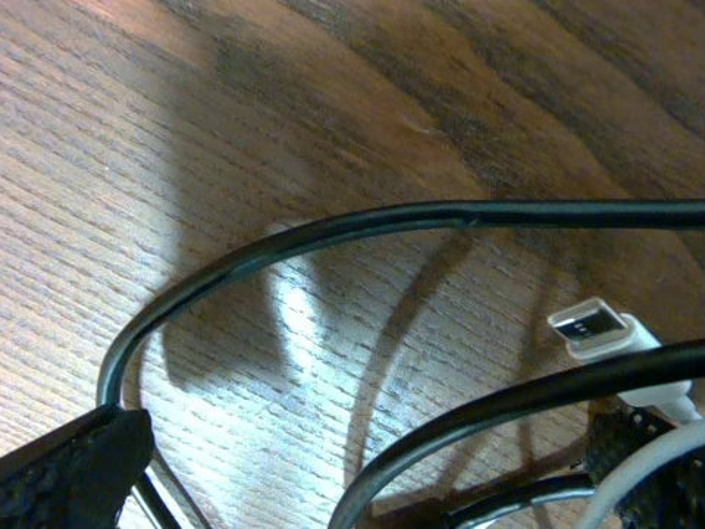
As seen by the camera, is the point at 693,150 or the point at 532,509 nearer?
the point at 693,150

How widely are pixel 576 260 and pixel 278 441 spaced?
7.8 centimetres

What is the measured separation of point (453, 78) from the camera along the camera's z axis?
79 mm

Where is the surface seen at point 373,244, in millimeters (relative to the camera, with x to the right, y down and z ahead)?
(4, -4, 92)

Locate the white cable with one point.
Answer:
(605, 337)

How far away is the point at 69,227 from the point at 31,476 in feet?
0.170

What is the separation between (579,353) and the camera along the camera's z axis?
89mm

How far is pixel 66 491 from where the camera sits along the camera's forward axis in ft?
0.225

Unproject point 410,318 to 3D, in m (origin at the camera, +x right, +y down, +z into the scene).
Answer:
(0.012, 0.011, 0.097)

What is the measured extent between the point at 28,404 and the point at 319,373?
2.97 inches

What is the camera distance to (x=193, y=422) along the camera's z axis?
0.116m

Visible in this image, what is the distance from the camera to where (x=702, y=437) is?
0.074 meters

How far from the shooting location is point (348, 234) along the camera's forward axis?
0.298 ft

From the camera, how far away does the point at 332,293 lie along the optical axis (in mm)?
97

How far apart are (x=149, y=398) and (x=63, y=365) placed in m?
0.021

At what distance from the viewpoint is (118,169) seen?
0.094 metres

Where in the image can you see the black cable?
[489,218]

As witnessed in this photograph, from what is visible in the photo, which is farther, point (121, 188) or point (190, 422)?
point (190, 422)

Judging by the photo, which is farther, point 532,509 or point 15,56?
point 532,509
